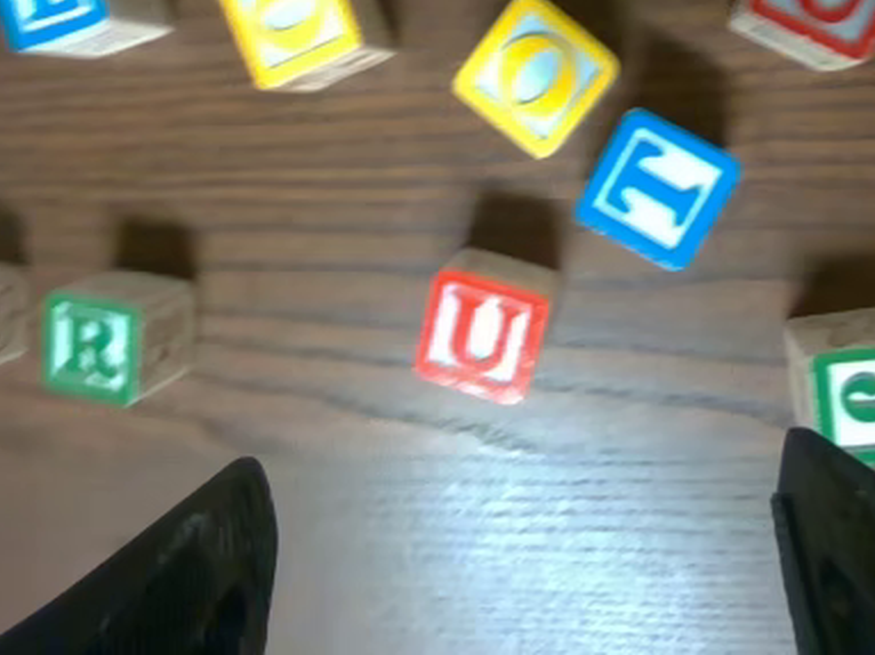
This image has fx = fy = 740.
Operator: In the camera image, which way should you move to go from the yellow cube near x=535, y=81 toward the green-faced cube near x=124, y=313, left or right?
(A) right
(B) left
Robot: (B) left
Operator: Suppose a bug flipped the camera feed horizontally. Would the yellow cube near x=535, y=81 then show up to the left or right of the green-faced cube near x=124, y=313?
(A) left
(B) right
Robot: (A) left
